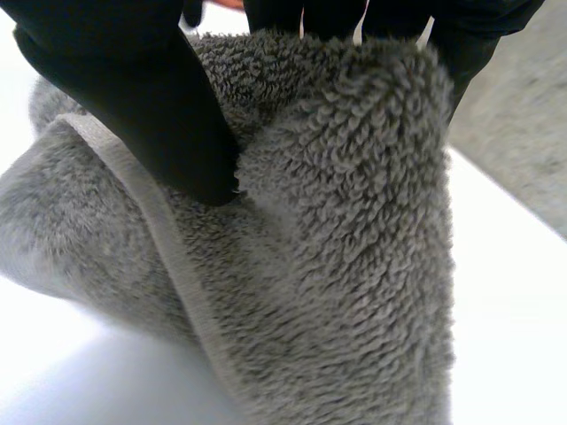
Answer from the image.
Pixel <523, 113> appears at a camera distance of 570 mm.
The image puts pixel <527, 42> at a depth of 549 mm.
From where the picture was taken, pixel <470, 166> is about 608 mm away.
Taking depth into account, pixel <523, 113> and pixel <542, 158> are 79 mm apart.
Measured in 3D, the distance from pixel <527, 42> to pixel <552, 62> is 49 mm.
